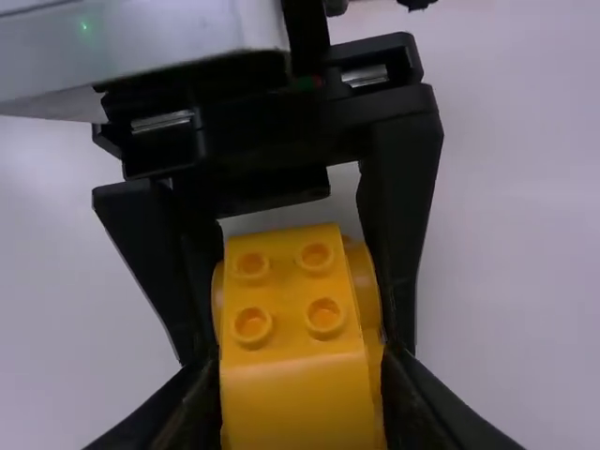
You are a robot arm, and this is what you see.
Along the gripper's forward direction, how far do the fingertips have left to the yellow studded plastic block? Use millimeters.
Approximately 8 millimetres
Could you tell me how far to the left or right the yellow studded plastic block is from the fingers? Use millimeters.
Left by 2 millimetres
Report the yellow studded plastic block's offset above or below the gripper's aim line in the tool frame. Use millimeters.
Up by 10 millimetres
